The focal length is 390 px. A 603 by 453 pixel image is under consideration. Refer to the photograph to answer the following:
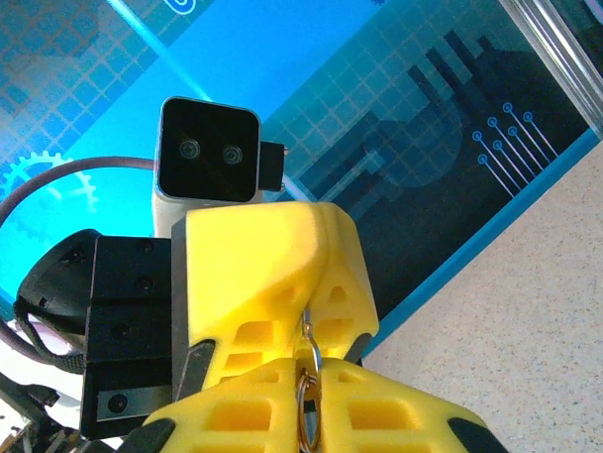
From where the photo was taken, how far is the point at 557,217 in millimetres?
571

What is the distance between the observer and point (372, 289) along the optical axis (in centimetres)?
73.4

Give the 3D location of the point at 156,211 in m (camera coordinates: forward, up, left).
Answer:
(0.167, 0.006, 0.062)

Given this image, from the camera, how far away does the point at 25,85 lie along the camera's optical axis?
628 millimetres

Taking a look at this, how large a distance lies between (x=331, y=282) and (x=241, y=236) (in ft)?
0.08

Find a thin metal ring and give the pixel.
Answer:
[307, 402]

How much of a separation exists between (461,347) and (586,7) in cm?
56.3

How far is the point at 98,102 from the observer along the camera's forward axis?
25.29 inches

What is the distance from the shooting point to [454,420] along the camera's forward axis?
6.2 centimetres

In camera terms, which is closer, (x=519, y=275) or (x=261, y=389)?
(x=261, y=389)

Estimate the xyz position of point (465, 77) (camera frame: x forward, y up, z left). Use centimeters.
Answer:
(68.7, 26.4, -29.2)

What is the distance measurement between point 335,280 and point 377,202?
0.64 metres

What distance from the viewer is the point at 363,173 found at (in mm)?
700

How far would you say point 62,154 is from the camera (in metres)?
0.65

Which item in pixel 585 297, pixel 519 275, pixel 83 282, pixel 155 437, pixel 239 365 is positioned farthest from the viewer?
pixel 519 275

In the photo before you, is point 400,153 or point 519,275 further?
point 400,153

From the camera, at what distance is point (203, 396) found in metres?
0.07

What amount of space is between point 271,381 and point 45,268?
17.3 centimetres
